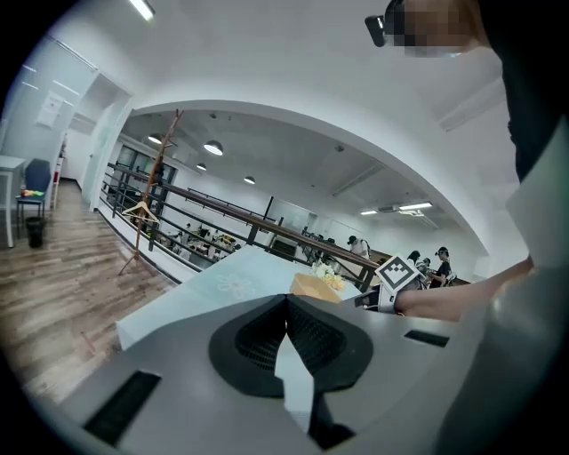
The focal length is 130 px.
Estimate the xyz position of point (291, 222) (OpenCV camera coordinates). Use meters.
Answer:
(0.447, -0.343, 6.864)

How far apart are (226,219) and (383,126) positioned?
725.0 cm

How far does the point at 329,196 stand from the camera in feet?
20.69

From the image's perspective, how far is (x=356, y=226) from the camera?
609.3cm

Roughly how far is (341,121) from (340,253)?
53.41 inches

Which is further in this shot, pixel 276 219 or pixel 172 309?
pixel 276 219

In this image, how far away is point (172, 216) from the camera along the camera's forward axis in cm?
577.8

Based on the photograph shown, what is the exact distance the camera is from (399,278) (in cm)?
19.9

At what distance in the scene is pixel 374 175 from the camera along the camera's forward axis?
3534 millimetres

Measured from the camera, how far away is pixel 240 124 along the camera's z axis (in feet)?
11.50

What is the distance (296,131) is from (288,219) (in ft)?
13.92

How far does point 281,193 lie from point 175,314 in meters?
6.55

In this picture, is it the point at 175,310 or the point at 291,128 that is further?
the point at 291,128

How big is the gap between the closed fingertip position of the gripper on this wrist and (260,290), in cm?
47.8

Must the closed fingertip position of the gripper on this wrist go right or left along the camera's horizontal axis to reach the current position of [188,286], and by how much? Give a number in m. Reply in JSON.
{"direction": "left", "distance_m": 0.308}

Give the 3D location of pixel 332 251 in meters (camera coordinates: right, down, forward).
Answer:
(0.466, 0.213, 1.214)

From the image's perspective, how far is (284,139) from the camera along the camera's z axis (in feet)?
12.29

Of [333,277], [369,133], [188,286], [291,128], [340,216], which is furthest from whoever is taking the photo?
[340,216]

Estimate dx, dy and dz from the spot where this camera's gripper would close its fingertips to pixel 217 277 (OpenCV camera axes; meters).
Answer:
(-0.266, 0.139, 0.379)

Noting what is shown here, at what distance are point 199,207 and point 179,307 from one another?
8094mm

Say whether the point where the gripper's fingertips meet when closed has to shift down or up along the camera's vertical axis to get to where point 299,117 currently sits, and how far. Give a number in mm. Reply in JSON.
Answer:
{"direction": "up", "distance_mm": 1230}

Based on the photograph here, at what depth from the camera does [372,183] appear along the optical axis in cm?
398.9

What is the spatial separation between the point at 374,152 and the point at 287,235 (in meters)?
1.33

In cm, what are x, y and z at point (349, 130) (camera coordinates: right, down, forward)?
(68.4, -101.0, 110.3)

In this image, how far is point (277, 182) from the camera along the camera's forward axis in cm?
647.5

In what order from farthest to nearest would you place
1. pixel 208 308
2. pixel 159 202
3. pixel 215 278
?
1. pixel 159 202
2. pixel 215 278
3. pixel 208 308

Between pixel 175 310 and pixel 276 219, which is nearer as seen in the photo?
pixel 175 310
